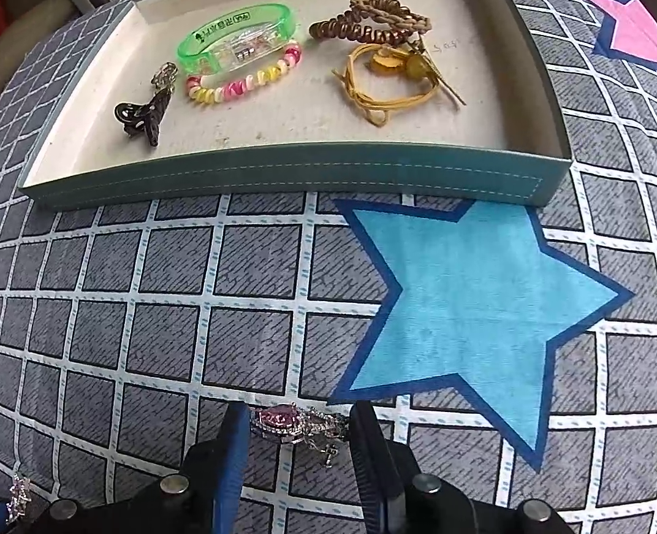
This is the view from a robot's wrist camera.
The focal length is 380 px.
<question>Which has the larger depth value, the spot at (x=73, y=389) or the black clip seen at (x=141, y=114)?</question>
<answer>the black clip seen at (x=141, y=114)</answer>
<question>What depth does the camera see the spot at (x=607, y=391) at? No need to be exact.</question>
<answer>12 cm</answer>
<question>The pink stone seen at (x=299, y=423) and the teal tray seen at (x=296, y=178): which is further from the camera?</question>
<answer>the teal tray</answer>
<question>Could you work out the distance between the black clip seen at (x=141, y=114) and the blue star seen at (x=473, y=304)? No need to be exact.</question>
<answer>20 cm</answer>
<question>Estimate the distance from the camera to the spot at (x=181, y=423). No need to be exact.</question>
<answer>14 cm</answer>
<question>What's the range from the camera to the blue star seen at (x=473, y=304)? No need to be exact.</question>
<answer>14 cm</answer>
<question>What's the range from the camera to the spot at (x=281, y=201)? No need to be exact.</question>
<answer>17 cm</answer>
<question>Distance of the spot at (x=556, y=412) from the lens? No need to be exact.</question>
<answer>12 cm</answer>
